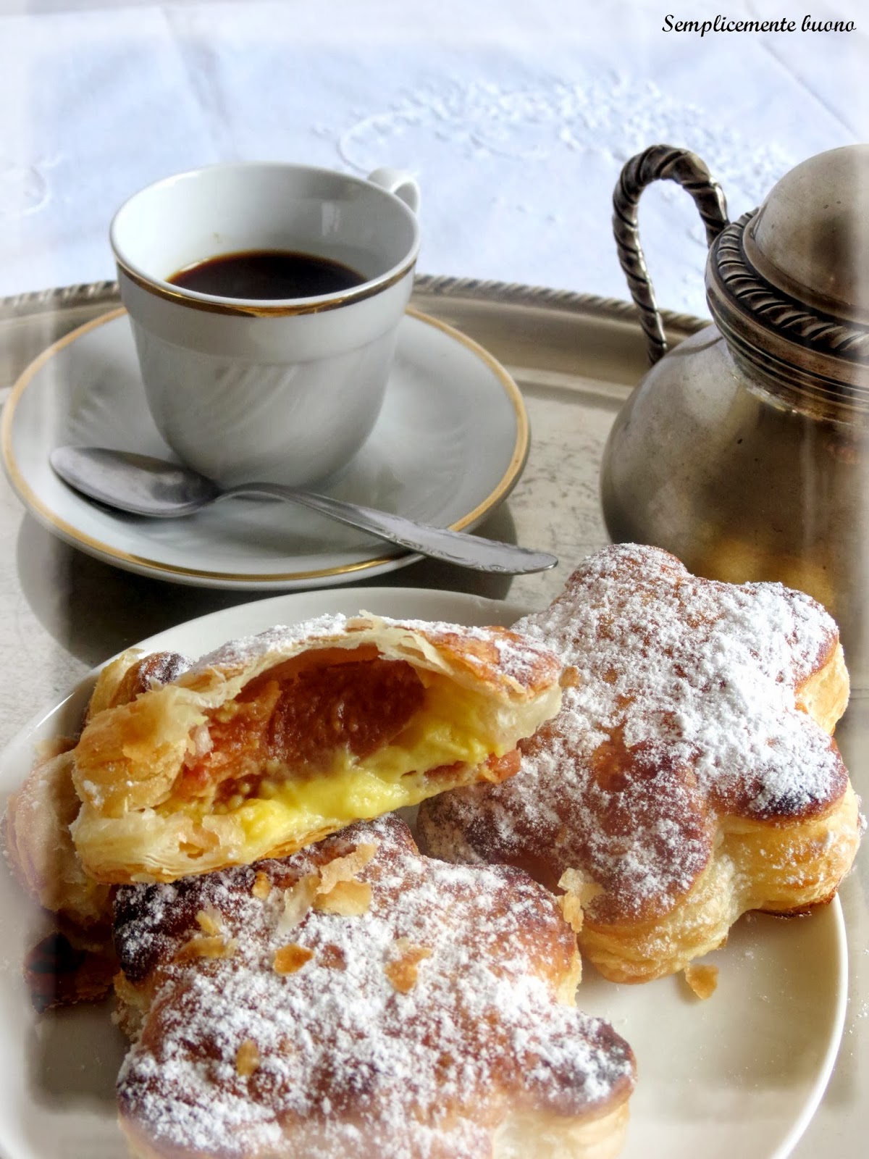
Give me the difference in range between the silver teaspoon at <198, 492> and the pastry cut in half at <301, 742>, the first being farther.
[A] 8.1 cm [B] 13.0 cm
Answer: A
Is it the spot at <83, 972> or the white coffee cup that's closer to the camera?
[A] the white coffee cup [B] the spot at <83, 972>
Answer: B
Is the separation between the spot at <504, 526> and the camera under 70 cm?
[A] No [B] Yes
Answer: B
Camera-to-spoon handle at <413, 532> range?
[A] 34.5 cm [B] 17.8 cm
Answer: A
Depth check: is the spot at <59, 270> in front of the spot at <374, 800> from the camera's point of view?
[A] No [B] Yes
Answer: A
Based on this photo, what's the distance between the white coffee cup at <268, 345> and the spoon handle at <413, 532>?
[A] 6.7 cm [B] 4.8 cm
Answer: B
